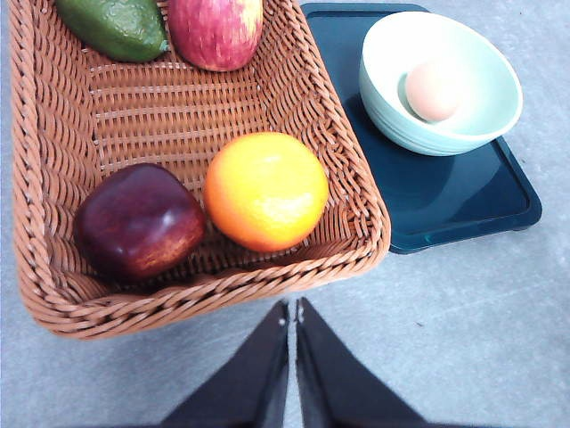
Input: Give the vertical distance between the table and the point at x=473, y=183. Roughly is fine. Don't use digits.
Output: zero centimetres
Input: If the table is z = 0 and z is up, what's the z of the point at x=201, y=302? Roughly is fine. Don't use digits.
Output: six centimetres
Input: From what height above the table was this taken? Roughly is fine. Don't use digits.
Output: twenty-seven centimetres
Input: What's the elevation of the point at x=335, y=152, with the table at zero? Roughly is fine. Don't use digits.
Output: six centimetres
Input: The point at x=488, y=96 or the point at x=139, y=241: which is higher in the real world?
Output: the point at x=139, y=241
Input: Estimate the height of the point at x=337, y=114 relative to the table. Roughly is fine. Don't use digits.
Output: seven centimetres
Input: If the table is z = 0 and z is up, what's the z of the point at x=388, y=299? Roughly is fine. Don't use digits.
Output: zero centimetres
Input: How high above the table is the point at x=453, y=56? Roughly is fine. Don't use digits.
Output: four centimetres
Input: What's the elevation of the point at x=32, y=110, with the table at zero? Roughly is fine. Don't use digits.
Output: six centimetres
